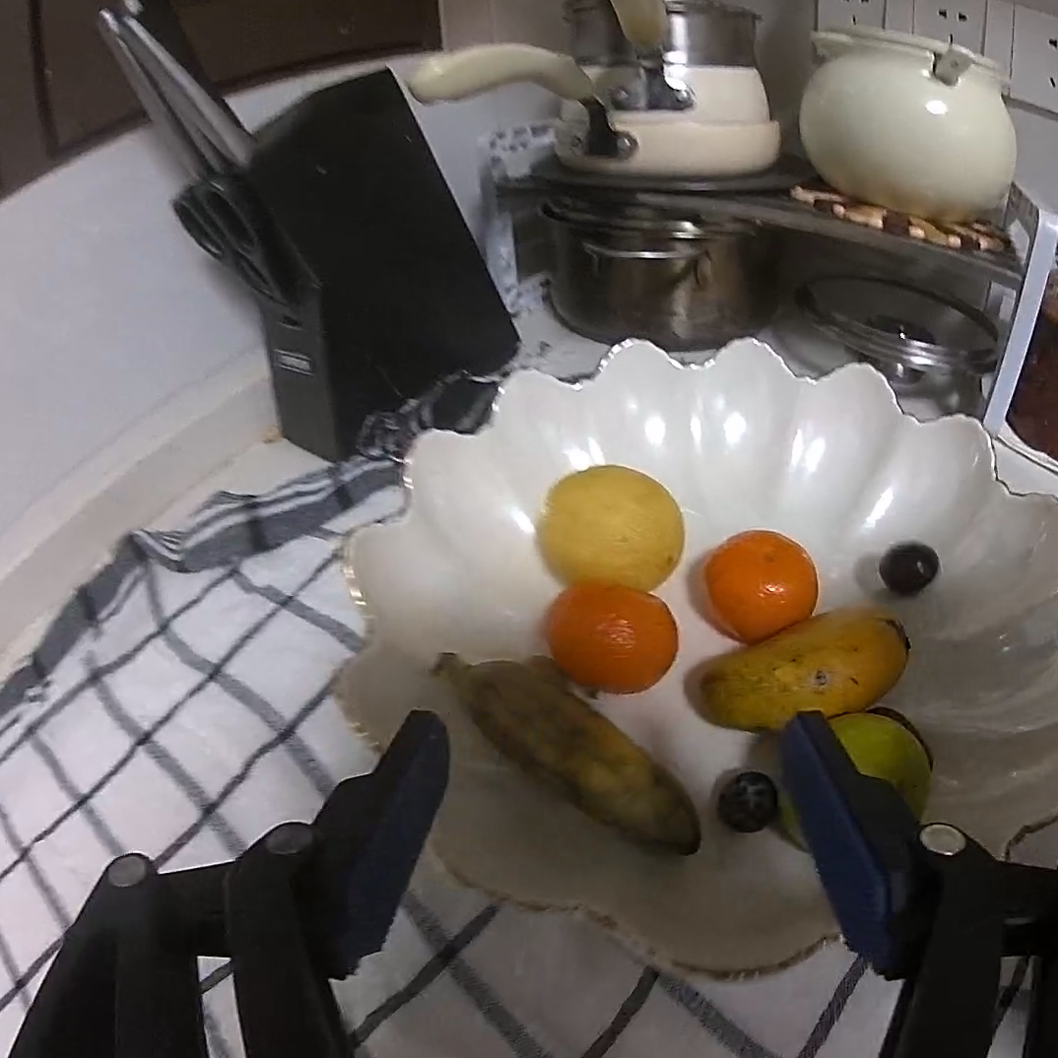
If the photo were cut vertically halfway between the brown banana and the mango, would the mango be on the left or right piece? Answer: right
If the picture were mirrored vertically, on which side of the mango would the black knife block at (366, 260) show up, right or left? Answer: left
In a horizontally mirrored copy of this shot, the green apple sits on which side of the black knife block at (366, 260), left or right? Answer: left
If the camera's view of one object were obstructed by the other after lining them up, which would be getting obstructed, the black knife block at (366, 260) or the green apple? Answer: the black knife block
